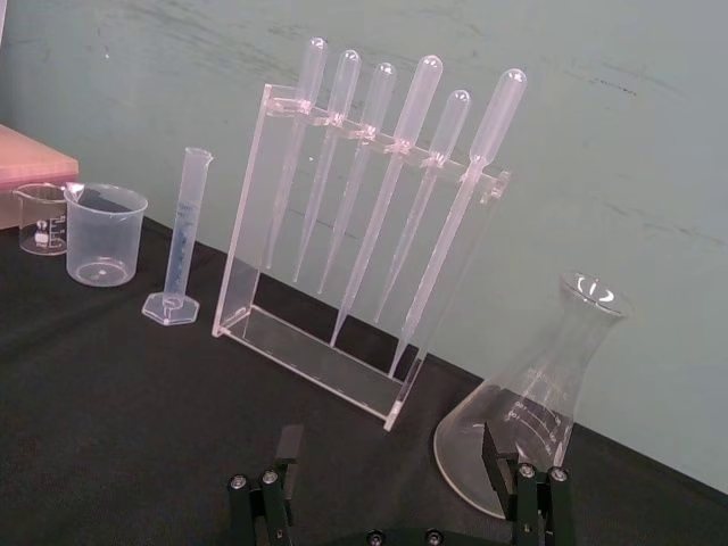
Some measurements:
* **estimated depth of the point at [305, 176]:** 0.695m.
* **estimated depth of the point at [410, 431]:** 0.324m.
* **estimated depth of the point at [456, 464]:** 0.295m.
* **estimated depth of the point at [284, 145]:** 0.299m.
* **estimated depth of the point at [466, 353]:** 0.677m.
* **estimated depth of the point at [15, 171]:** 0.367m.
